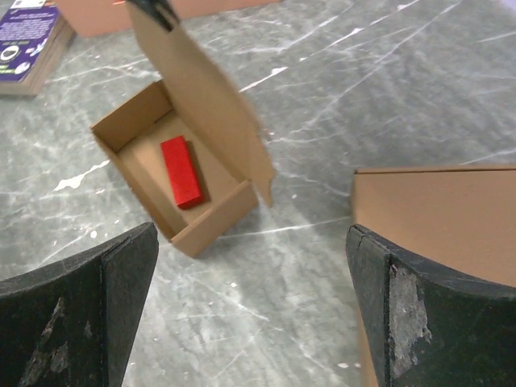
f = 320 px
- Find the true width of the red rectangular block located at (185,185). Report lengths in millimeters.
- Somewhere near 29 millimeters.
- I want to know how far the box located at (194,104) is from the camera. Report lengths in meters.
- Approximately 0.310 meters.
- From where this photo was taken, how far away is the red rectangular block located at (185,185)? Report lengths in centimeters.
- 34.1 centimeters, roughly.
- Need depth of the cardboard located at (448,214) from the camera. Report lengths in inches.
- Around 9.6 inches.
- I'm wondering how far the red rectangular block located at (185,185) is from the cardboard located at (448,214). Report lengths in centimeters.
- About 24.8 centimeters.
